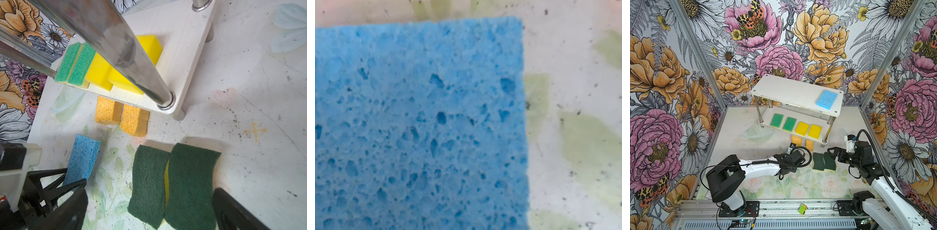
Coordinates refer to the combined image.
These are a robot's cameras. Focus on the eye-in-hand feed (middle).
Input: Is the separation between the blue sponge located at (x=402, y=164) and the camera under 100 millimeters? (yes/no)
Output: yes
Input: So how far away from us is the spot at (x=452, y=222) in this picture, in mm?
Output: approximately 82 millimeters
Input: Compute the depth of the spot at (x=427, y=97) in camera coordinates. I need it in mm.
Output: approximately 86 millimeters
Input: Give me the range from the camera to the spot at (x=374, y=77). I need it in mm.
Output: approximately 84 millimeters
Input: What's the depth to the spot at (x=355, y=113), in mm?
Output: approximately 82 millimeters
Input: How far off is the spot at (x=443, y=176) from whoever took this picture, in mm?
Output: approximately 83 millimeters
